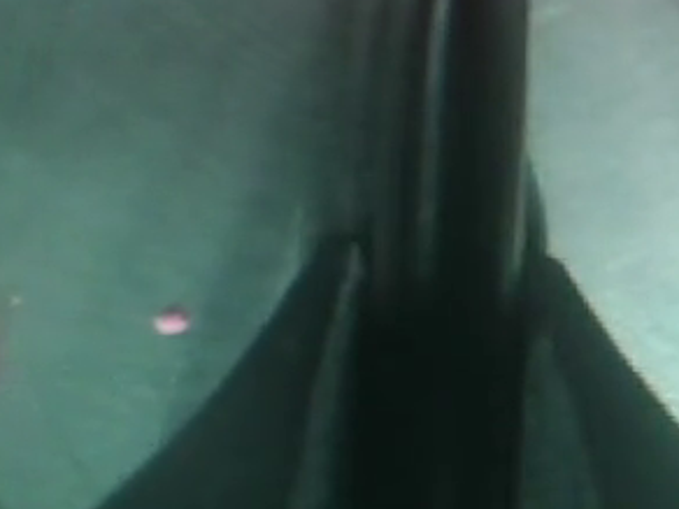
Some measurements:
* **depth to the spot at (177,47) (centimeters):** 10
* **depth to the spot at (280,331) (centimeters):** 11
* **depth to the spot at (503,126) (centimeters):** 10
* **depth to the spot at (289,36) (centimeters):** 10
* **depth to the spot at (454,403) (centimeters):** 11
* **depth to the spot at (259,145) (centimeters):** 11
